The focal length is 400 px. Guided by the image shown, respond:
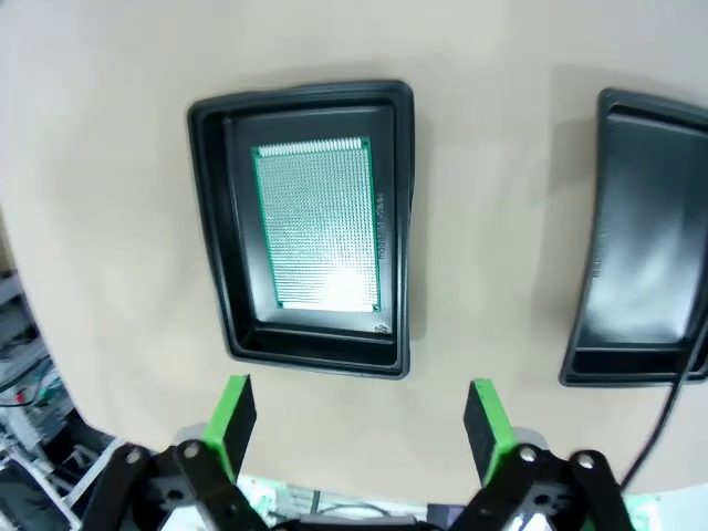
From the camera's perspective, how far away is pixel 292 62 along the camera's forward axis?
0.734ft

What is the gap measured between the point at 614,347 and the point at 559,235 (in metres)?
0.101

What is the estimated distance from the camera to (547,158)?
0.214 metres

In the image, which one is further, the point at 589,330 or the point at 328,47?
the point at 589,330

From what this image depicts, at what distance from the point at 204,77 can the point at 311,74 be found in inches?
3.14

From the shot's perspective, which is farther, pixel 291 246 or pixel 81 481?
pixel 81 481

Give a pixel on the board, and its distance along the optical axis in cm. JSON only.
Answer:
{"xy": [319, 227], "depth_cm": 26.5}

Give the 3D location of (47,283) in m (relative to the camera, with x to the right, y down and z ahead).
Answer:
(-0.365, 0.009, 0.371)

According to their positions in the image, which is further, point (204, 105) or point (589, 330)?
point (589, 330)

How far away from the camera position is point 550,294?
0.811 ft

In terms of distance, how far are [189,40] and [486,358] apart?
31.7 cm

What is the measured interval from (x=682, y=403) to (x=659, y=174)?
0.209 m

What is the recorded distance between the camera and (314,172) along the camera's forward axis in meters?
0.250

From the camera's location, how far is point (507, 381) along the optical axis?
281mm

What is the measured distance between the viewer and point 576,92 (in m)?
0.192

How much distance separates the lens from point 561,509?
3.51 inches

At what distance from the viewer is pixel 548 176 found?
21.8cm

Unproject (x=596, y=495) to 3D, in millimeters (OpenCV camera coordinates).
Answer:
(64, 58, 79)

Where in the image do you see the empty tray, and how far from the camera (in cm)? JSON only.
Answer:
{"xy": [647, 237], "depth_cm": 21.1}
